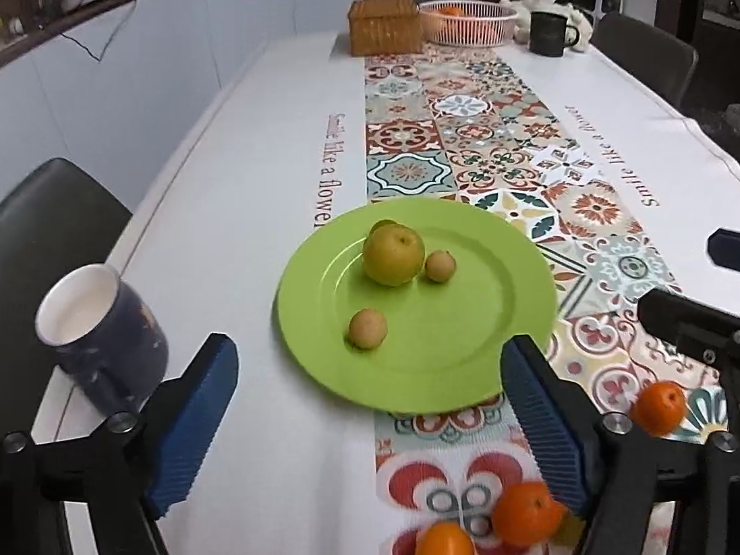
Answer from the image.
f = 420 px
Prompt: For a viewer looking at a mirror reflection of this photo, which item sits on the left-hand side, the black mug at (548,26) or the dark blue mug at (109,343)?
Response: The black mug.

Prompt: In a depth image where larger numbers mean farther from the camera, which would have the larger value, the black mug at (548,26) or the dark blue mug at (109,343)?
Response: The black mug.

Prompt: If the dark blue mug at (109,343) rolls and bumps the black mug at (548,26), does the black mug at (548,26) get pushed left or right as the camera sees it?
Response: Right.

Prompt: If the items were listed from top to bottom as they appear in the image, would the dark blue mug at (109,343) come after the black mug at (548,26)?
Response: Yes.

